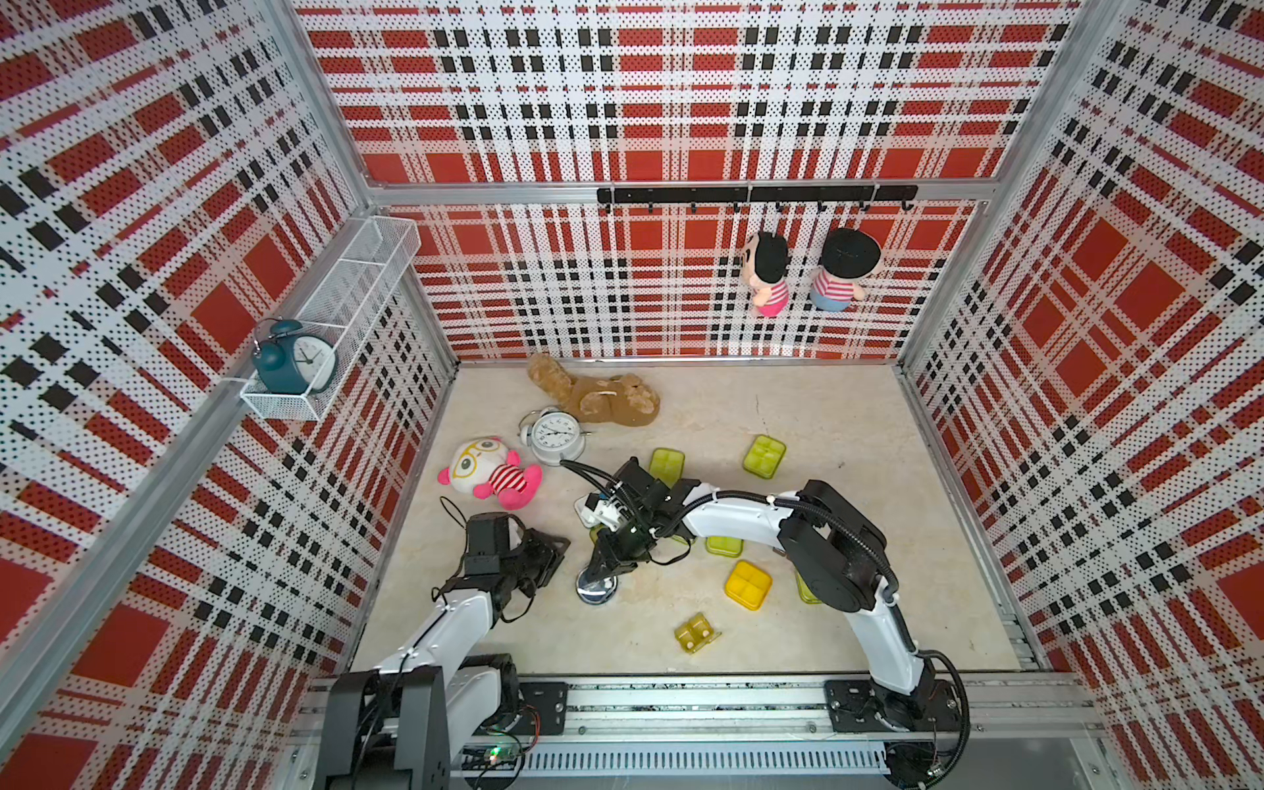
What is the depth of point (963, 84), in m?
0.796
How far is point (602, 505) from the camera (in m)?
0.846
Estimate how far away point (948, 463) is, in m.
1.102
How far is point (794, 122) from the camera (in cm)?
83.7
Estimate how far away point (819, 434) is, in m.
1.105
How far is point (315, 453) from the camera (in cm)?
79.7
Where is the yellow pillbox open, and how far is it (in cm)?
(748, 586), 86.5 cm
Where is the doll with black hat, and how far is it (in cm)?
(848, 255), 94.6 cm
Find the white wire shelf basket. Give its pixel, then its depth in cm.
(312, 363), 66.3 cm
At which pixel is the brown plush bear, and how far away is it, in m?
(623, 399), 1.035 m
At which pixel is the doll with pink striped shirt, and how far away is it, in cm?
(765, 266), 97.3 cm
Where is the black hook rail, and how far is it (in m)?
(904, 193), 0.902 m
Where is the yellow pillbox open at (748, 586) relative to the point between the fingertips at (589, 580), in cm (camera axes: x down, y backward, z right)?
1.8, -2.5, 28.1
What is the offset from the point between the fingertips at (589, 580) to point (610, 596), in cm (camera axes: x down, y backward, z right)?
3.2, -1.0, 3.6
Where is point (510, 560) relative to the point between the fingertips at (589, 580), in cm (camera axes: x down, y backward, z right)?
-6.2, 8.4, -11.1
